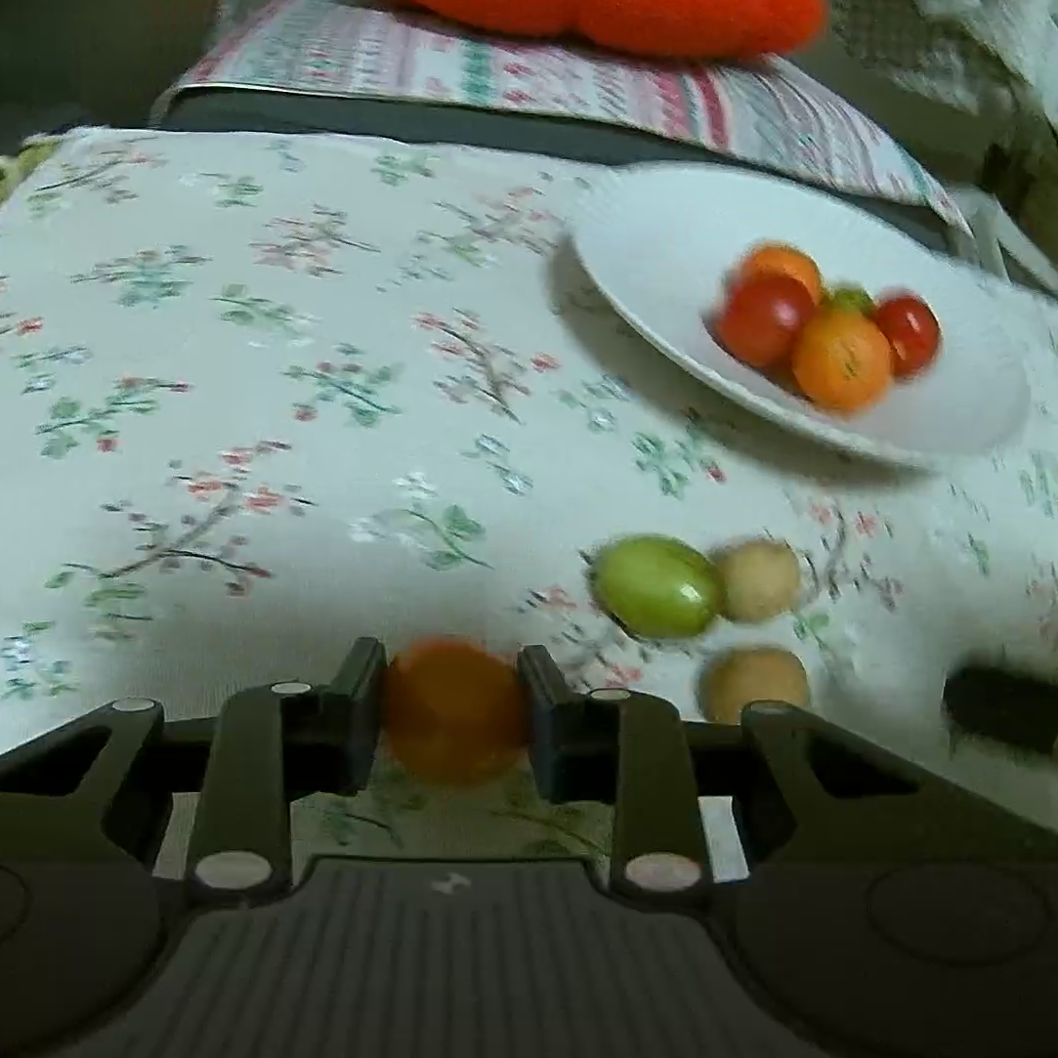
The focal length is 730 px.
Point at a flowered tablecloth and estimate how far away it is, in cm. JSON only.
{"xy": [198, 408], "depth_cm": 23.2}
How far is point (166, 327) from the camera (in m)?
0.258
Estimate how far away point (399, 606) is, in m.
0.189
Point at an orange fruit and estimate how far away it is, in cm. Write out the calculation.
Location: (454, 710)
Opposite edges: (454, 638), (454, 785)
Size in the image = 785 − 638 = 147 px
Real size ≈ 2.9 cm
Distance = focal length × real size ÷ size in the image = 730 × 2.9 ÷ 147 = 14.4 cm
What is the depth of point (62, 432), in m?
0.216
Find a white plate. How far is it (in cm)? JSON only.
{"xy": [950, 419], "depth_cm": 23.6}
